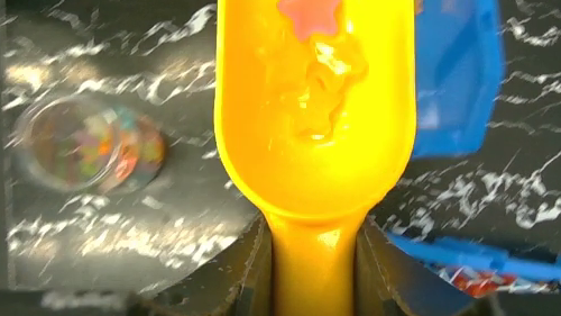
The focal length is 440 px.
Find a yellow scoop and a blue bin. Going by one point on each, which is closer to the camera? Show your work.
Yellow scoop: pixel (316, 51), depth ≈ 12.0 cm
Blue bin: pixel (461, 81), depth ≈ 29.1 cm
Comparison: 12.0 < 29.1
Answer: yellow scoop
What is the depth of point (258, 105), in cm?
11.9
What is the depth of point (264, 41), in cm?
12.1
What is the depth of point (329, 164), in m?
0.12
